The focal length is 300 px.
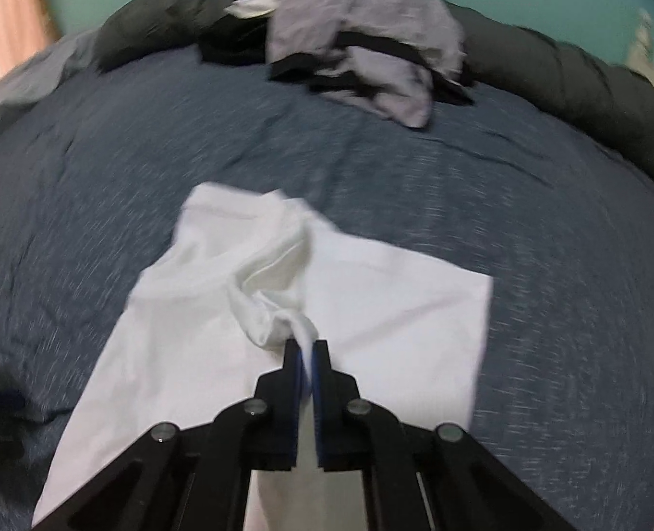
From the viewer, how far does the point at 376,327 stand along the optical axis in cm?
18.0

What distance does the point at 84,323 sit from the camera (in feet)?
0.583

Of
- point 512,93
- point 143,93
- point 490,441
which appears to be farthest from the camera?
point 512,93

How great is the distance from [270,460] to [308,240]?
16.0 cm

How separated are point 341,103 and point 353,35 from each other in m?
0.137

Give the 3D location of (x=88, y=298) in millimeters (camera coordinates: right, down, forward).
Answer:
(-203, 28, 188)

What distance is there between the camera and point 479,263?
225 millimetres

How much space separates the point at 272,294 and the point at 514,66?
2.274ft

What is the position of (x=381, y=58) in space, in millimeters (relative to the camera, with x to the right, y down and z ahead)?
(88, -304, 349)

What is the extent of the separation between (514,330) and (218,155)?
1.080 feet

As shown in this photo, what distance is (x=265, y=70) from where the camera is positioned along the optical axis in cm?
44.1

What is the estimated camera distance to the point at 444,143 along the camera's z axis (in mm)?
327

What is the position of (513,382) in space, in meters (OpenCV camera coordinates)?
(0.137, 0.083, 0.168)

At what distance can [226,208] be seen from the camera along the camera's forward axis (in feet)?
0.691

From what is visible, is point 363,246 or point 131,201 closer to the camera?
point 363,246

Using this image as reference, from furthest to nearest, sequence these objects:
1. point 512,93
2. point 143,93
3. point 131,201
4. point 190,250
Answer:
point 512,93 → point 143,93 → point 131,201 → point 190,250

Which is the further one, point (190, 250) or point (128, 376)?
point (190, 250)

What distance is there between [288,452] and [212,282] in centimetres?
14.6

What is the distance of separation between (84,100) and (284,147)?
23.04 inches

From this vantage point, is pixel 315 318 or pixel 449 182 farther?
pixel 449 182

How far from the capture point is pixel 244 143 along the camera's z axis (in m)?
0.303

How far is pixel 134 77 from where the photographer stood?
0.466 m

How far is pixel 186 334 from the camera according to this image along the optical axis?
0.530ft
